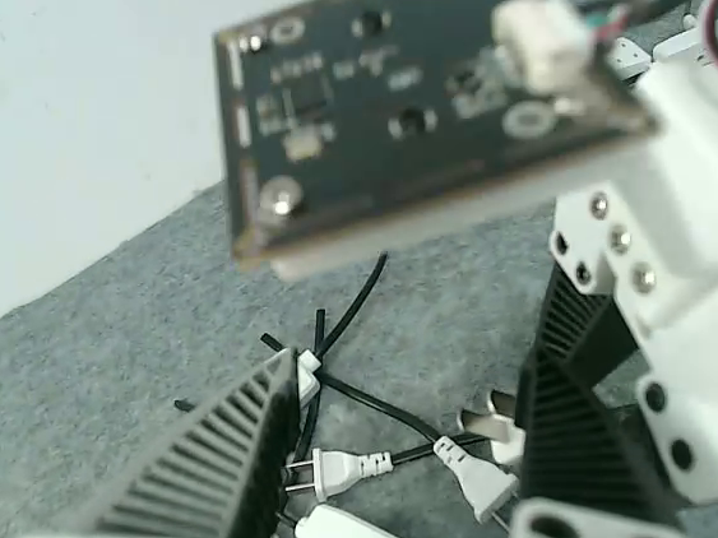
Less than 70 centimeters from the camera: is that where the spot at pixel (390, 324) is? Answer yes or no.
yes

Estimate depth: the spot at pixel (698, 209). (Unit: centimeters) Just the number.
8

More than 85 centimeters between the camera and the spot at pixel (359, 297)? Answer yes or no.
no

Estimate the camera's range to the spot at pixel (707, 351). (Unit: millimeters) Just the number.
86

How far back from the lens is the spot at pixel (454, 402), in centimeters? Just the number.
29

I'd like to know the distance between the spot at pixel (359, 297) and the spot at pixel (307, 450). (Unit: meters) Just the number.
0.10

